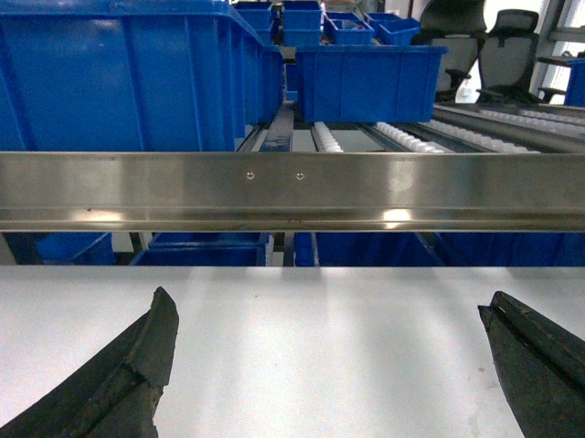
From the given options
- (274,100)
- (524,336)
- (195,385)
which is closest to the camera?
(524,336)

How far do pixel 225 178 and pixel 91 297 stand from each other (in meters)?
0.241

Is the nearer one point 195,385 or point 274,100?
point 195,385

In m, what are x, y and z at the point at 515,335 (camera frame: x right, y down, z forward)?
(0.050, 0.025, 0.085)

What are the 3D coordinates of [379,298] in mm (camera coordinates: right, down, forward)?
(102, 92, 478)

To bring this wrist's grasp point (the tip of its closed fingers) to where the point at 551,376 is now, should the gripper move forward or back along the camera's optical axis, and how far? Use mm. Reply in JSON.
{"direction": "back", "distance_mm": 26}

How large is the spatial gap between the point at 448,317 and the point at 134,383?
434 millimetres

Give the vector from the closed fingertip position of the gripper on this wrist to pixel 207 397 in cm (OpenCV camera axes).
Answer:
(-9.8, 14.0, 25.2)

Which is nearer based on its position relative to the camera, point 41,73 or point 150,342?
point 150,342

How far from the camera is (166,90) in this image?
0.396 meters

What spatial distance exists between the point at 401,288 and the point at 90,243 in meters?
1.248

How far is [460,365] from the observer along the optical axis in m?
0.388

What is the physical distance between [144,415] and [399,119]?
36.96 inches

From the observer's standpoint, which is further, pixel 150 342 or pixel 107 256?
pixel 107 256

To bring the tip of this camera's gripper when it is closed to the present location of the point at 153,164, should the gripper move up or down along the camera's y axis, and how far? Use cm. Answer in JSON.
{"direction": "up", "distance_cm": 9.4}

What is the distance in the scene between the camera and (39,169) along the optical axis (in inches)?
16.28

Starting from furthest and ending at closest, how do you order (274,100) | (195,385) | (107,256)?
1. (107,256)
2. (274,100)
3. (195,385)

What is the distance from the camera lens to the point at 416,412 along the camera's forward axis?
1.119 ft

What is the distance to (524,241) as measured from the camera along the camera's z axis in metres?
0.821

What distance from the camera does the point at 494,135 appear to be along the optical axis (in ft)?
2.732

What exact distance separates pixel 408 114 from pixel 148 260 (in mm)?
807

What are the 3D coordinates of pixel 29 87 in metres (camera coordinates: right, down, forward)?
(-0.291, -0.152, 0.396)

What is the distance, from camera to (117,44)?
376 mm

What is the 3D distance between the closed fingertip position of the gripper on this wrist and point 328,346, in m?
0.328

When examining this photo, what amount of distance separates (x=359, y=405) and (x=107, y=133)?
39.4 centimetres

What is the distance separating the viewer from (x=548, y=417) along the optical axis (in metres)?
0.077

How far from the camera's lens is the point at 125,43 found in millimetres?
375
